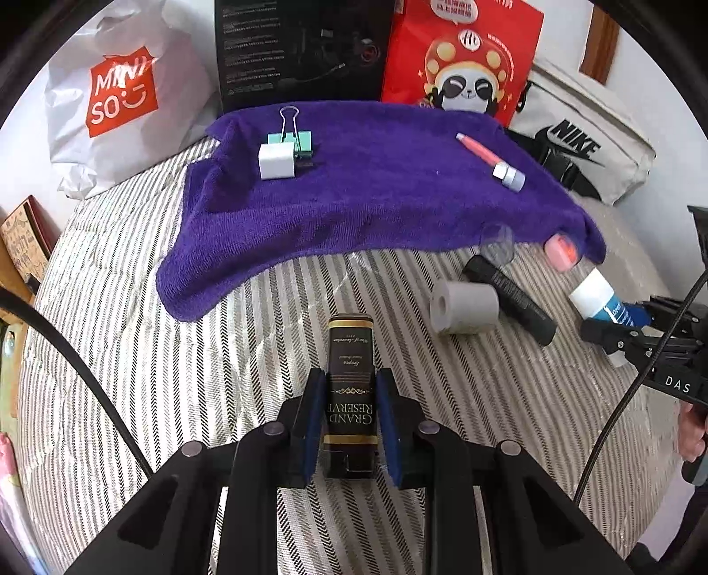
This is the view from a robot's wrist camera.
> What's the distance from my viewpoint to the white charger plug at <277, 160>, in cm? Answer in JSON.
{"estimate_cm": 18.6}
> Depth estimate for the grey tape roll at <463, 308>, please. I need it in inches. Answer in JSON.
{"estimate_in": 5.1}
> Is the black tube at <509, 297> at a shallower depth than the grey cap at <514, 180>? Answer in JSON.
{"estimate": true}
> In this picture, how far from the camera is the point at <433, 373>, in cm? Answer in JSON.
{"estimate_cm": 13.7}
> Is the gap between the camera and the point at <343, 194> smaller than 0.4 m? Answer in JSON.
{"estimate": true}
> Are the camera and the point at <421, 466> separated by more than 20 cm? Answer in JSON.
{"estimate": false}
